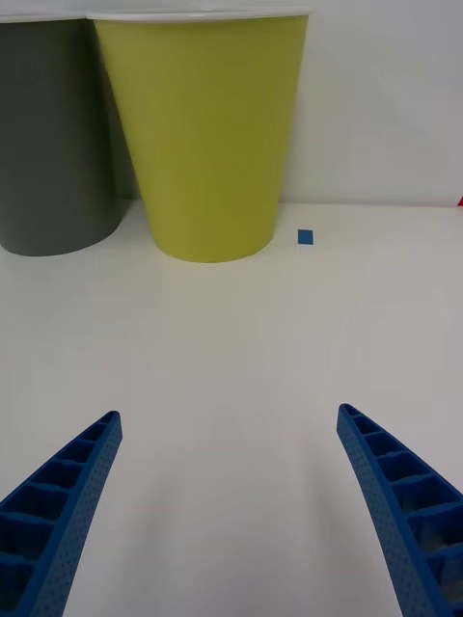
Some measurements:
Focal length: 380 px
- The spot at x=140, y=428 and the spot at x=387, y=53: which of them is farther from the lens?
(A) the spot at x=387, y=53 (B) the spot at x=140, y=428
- A
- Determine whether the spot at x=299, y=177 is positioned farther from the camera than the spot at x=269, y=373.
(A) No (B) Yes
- B
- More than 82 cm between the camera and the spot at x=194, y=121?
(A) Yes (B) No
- B
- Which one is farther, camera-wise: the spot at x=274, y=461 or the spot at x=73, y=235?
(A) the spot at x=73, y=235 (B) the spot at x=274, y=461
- A
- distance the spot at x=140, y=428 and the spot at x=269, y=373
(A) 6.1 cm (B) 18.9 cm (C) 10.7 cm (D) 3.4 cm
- C
